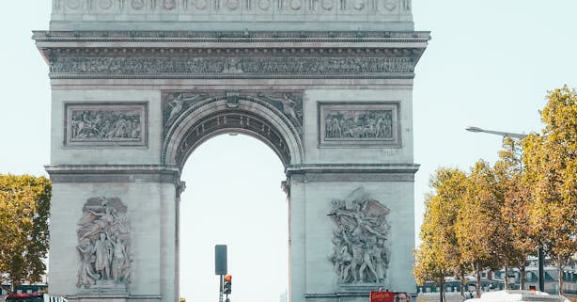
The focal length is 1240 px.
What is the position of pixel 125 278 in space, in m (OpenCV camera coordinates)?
(-8.47, 6.59, 64.19)

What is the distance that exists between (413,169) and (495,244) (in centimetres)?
567

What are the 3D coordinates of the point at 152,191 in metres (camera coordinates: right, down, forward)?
(-7.14, 2.12, 65.06)

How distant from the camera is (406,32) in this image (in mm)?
65839

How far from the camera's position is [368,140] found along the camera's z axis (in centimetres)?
6613

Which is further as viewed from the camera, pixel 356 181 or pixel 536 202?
pixel 356 181

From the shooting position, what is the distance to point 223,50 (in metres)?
65.2

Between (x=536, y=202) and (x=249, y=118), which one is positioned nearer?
(x=536, y=202)

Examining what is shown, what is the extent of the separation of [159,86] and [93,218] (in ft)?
25.7

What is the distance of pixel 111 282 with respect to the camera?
64.0 m

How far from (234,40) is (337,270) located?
13.1 meters

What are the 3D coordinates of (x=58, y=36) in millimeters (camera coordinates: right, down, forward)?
(-12023, -6004, 64522)

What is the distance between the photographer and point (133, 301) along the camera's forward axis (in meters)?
64.1

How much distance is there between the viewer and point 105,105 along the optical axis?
65443 millimetres

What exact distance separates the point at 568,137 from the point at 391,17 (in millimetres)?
21158

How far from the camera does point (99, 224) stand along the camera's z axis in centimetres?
6425

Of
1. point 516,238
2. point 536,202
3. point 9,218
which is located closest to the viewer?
point 536,202

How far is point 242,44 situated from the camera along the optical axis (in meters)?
64.9

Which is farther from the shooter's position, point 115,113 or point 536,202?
point 115,113

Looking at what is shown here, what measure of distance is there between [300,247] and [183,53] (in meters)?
12.0

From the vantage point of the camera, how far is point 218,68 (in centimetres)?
6558

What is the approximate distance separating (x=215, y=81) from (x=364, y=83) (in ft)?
25.9

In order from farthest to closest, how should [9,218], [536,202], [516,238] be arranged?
[9,218]
[516,238]
[536,202]
